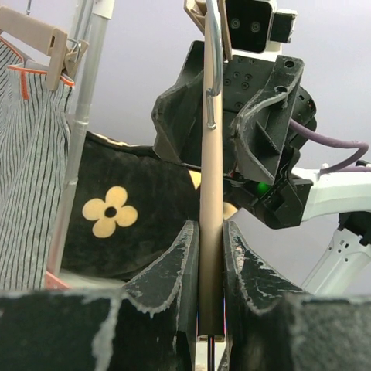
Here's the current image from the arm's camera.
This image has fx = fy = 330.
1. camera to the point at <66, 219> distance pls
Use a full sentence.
The distance between the lens and the point at <66, 219> is 58.6 cm.
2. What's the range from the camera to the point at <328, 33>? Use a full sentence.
The range from the camera to the point at <328, 33> is 71.6 cm.
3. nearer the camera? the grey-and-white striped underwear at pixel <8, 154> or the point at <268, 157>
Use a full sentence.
Of the grey-and-white striped underwear at pixel <8, 154> and the point at <268, 157>, the one in front from the camera's view is the point at <268, 157>.
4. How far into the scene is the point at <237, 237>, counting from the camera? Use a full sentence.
In this image, the depth of the point at <237, 237> is roughly 12.2 cm.
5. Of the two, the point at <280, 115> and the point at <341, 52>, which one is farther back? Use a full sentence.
Depth comparison of the point at <280, 115> and the point at <341, 52>: the farther is the point at <341, 52>.
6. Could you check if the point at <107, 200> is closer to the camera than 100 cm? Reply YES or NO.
YES
